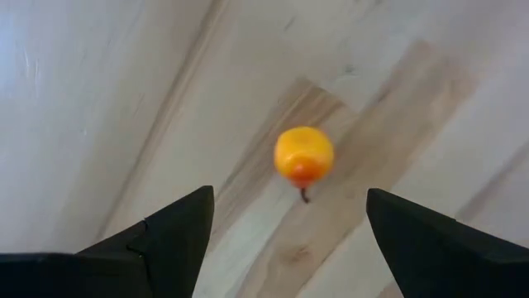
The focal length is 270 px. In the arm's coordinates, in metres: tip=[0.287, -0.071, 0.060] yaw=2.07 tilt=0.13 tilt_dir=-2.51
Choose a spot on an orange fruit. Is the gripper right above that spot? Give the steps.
Orange fruit: pixel (304, 156)
Going straight down, the gripper lands at: (288, 181)
Gap right in the picture ≈ 0.007 m
Gap up in the picture ≈ 0.013 m
Picture right, in the arm's axes = (cos(yaw), sin(yaw)) = (cos(2.07), sin(2.07)) = (-0.479, 0.878)
Picture up, in the arm's axes = (-sin(yaw), cos(yaw)) = (-0.878, -0.479)
Move = gap right · picture right + gap up · picture up = 0.007 · (-0.479, 0.878) + 0.013 · (-0.878, -0.479) = (-0.015, 0.000) m
Target = tip + move = (0.287, -0.071) + (-0.015, 0.000) = (0.272, -0.071) m
Length of the move = √((-0.015)² + 0.000²) = 0.015 m
Lined up (within 0.02 m)? 0.015 < 0.02, so yes
